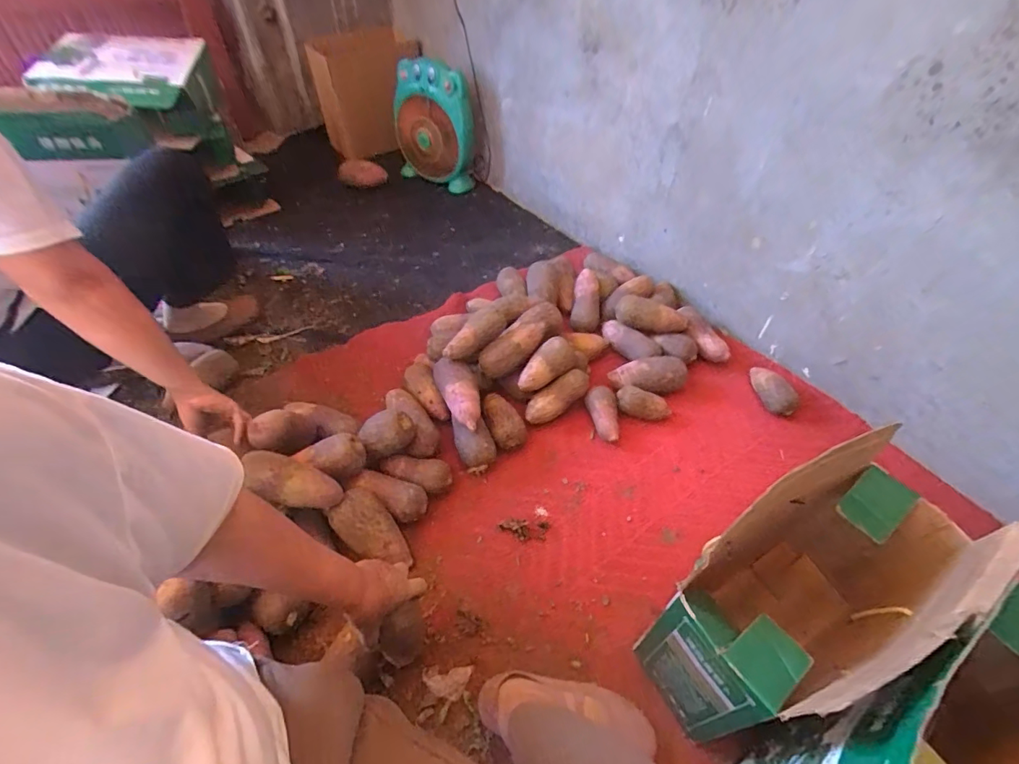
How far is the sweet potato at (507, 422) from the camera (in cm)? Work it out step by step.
Edges: (489, 393), (517, 448)
Actual span ≈ 12.7 cm
Span in pixels = √((517 − 489)² + (448 − 393)²) = 62 px
Focal length ≈ 480 px
Depth = focal length × actual span ÷ span in pixels = 480 × 12.7 ÷ 62 = 98.3 cm
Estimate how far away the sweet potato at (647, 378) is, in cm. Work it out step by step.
Edges: (609, 372), (685, 384)
Actual span ≈ 17.1 cm
Span in pixels = √((685 − 609)² + (384 − 372)²) = 77 px
Depth = focal length × actual span ÷ span in pixels = 480 × 17.1 ÷ 77 = 106.6 cm
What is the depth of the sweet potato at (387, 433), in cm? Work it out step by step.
Edges: (364, 447), (412, 420)
Actual span ≈ 10.2 cm
Span in pixels = √((412 − 364)² + (447 − 420)²) = 55 px
Depth = focal length × actual span ÷ span in pixels = 480 × 10.2 ÷ 55 = 89.0 cm
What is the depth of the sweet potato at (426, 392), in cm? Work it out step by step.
Edges: (419, 354), (441, 421)
Actual span ≈ 15.1 cm
Span in pixels = √((441 − 419)² + (421 − 354)²) = 71 px
Depth = focal length × actual span ÷ span in pixels = 480 × 15.1 ÷ 71 = 102.1 cm
